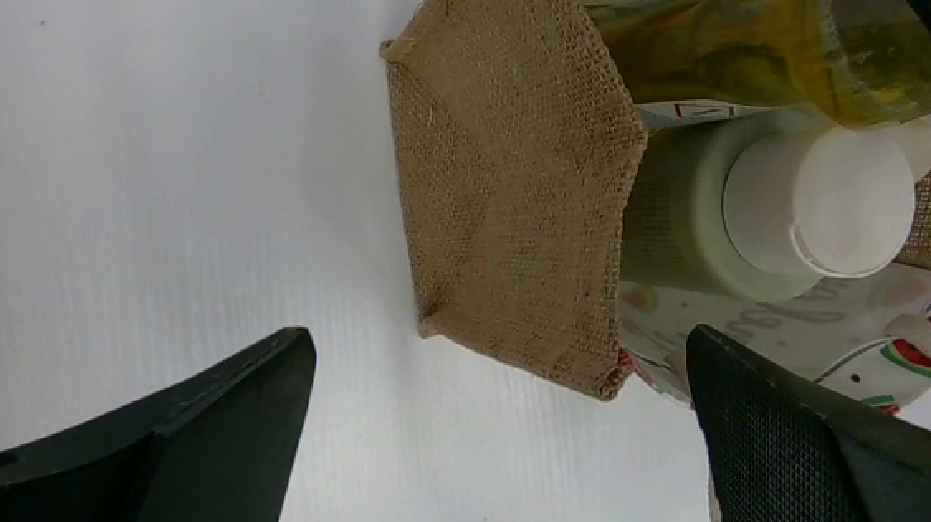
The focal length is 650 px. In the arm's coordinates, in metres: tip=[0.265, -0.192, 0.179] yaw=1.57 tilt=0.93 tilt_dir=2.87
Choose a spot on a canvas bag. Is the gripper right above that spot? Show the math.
Canvas bag: at (520, 134)
Spot straight below the gripper: (381, 307)
Error right in the image: about 0.029 m
Error up in the image: about 0.062 m
Image right, in the arm's axes = (cos(yaw), sin(yaw)) = (cos(1.57), sin(1.57)) = (0.001, 1.000)
Image up, in the arm's axes = (-sin(yaw), cos(yaw)) = (-1.000, 0.001)
Move = error right * image right + error up * image up = 0.029 * (0.001, 1.000) + 0.062 * (-1.000, 0.001) = (-0.062, 0.029) m
New position = tip + move = (0.265, -0.192) + (-0.062, 0.029) = (0.203, -0.163) m
Length of the move = sqrt((-0.062)^2 + 0.029^2) = 0.068 m
Lined up (within 0.02 m)? 0.068 >= 0.02, so no
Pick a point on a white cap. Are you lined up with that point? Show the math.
White cap: at (817, 200)
Spot straight below the gripper: (381, 307)
Error right in the image: about 0.101 m
Error up in the image: about 0.038 m
Image right, in the arm's axes = (cos(yaw), sin(yaw)) = (cos(1.57), sin(1.57)) = (0.001, 1.000)
Image up, in the arm's axes = (-sin(yaw), cos(yaw)) = (-1.000, 0.001)
Move = error right * image right + error up * image up = 0.101 * (0.001, 1.000) + 0.038 * (-1.000, 0.001) = (-0.038, 0.101) m
New position = tip + move = (0.265, -0.192) + (-0.038, 0.101) = (0.227, -0.091) m
Length of the move = sqrt((-0.038)^2 + 0.101^2) = 0.108 m
Lined up (within 0.02 m)? 0.108 >= 0.02, so no
